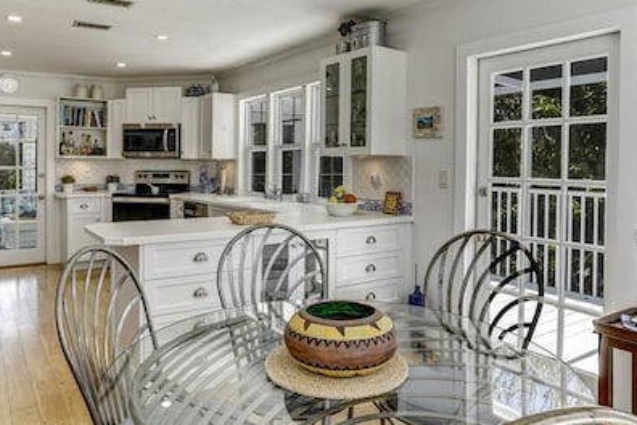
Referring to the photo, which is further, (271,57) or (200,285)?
(271,57)

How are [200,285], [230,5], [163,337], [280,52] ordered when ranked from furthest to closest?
[280,52], [230,5], [200,285], [163,337]

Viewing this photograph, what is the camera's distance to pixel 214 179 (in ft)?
21.4

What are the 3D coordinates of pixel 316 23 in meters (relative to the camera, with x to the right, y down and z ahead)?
(-0.02, -1.49, 3.96)

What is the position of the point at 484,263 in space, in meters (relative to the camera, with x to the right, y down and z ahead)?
(1.03, 0.31, 3.34)

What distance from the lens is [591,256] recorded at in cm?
282

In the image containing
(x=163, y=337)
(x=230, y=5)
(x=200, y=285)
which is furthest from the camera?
(x=230, y=5)

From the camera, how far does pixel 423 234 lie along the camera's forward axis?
3.69m

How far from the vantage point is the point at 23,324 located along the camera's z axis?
13.2 ft

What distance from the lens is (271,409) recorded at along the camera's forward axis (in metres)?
1.35

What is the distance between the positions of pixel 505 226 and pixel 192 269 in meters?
1.88

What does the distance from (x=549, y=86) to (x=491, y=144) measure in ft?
1.60

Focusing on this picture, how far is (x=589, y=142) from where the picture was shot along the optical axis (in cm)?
277

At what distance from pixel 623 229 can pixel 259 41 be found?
10.6ft

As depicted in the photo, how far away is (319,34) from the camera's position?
430 centimetres

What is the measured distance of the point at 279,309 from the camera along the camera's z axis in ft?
7.36

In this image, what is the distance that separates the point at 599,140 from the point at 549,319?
1040mm

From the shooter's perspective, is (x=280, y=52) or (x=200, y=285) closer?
(x=200, y=285)

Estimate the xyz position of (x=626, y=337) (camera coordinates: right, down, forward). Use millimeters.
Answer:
(1279, 511, 2300)

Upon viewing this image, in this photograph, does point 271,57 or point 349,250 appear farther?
point 271,57

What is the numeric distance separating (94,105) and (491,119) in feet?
16.6

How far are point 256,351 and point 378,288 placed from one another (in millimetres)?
2091

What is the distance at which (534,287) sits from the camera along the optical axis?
328 cm
